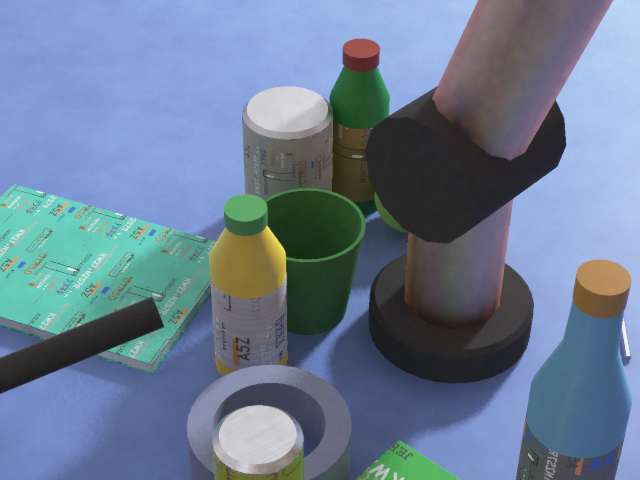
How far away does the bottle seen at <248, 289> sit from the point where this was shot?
35.6 inches

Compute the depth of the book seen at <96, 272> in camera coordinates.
41.2 inches

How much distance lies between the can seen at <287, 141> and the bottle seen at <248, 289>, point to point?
6.6 inches

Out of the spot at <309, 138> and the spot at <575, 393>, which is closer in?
The spot at <575, 393>

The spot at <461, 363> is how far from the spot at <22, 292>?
13.8 inches

